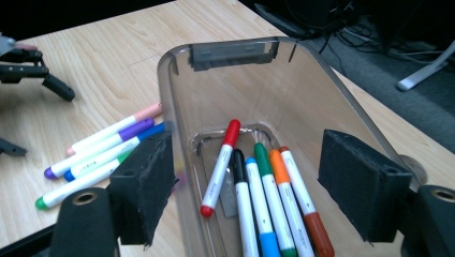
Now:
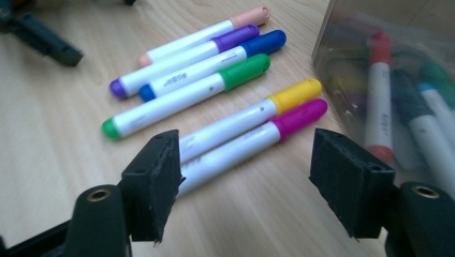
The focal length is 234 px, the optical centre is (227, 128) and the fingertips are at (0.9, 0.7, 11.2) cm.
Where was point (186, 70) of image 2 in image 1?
[97, 157]
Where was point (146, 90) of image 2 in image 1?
[69, 174]
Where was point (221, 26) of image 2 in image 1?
[127, 121]
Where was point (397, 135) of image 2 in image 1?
[230, 194]
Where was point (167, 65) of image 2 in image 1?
[85, 155]
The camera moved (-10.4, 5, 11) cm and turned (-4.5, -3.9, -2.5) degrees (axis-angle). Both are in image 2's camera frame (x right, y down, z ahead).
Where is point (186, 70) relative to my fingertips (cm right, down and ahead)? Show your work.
Same point in image 1: (97, 157)
Lens distortion: small
Without the rotation = (97, 157) rotated by (4.5, 3.9, 2.5) degrees = (117, 133)
Shift in x = 117 - 186 = -69 px
Pixels from centre = 117 - 227 = -110 px
Depth = (focal length * move right - pixels from centre * move ahead) / shift = (234 * (-10.4) - (-110) * 11) / (-69) = (-2433.6 - (-1210)) / (-69) = -1223.6 / (-69) = 17.7 cm
Right of the camera = (x - centre x) * depth / focal length = (186 - 227) * 17.7 / 234 = -3.1 cm
Down from the camera = (y - centre y) * depth / focal length = (70 - 128) * 17.7 / 234 = -4.4 cm
From the fingertips = (right, down, depth) - fingertips = (-3.1, -4.4, 17.7) - (0.9, 0.7, 11.2) = (-4.0, -5.1, 6.5) cm
Would closing now pinch that exact spot? no
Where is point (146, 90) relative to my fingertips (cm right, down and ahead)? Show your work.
Same point in image 1: (69, 174)
Lens distortion: small
Without the rotation = (69, 174) rotated by (4.5, 3.9, 2.5) degrees = (91, 147)
Shift in y = 147 - 90 = 57 px
Pixels from centre = 147 - 128 = 19 px
Depth = (focal length * move down - pixels from centre * move ahead) / shift = (234 * 5 - 19 * 11) / 57 = (1170 - 209) / 57 = 961 / 57 = 16.9 cm
Right of the camera = (x - centre x) * depth / focal length = (146 - 227) * 16.9 / 234 = -5.8 cm
Down from the camera = (y - centre y) * depth / focal length = (90 - 128) * 16.9 / 234 = -2.7 cm
From the fingertips = (right, down, depth) - fingertips = (-5.8, -2.7, 16.9) - (0.9, 0.7, 11.2) = (-6.7, -3.4, 5.7) cm
Would closing now pinch that exact spot? no
